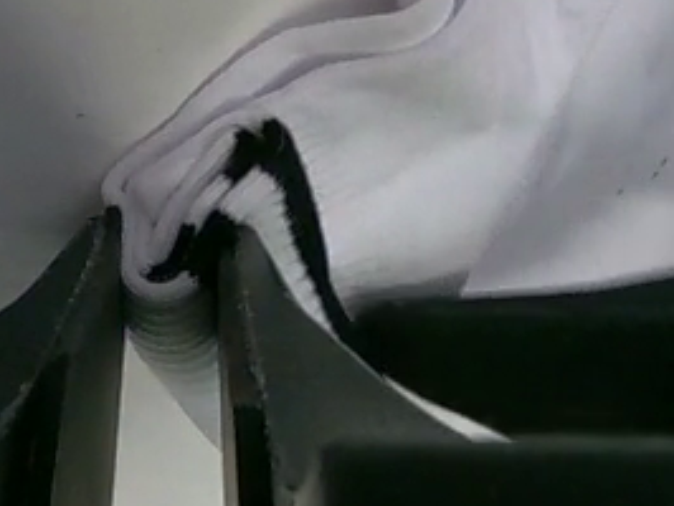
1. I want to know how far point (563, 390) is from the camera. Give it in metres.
Approximately 0.193 metres
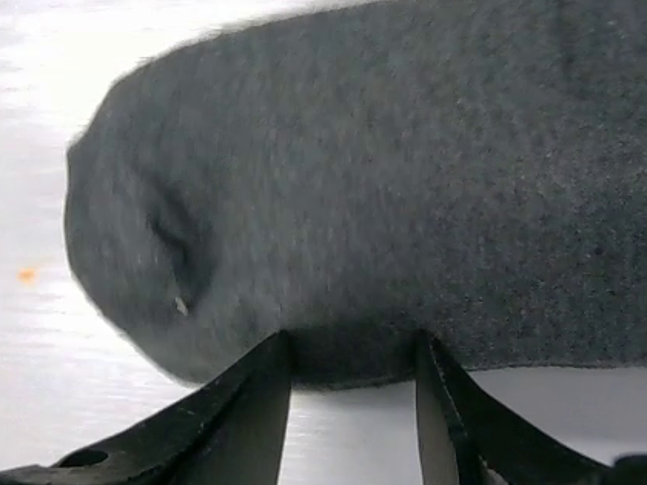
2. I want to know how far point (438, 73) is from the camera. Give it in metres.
Approximately 0.123 metres
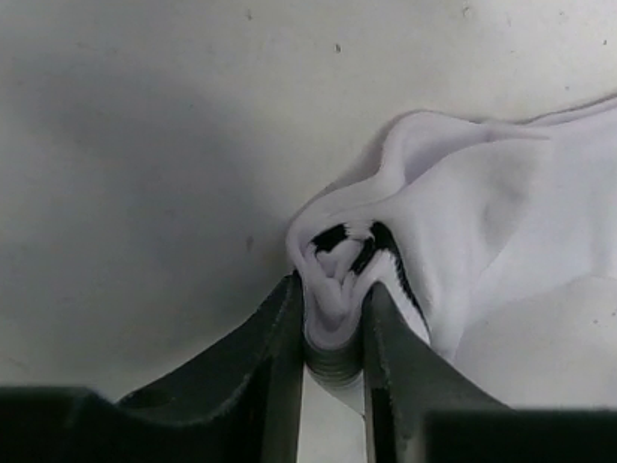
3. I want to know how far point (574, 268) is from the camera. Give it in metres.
Approximately 0.222 metres
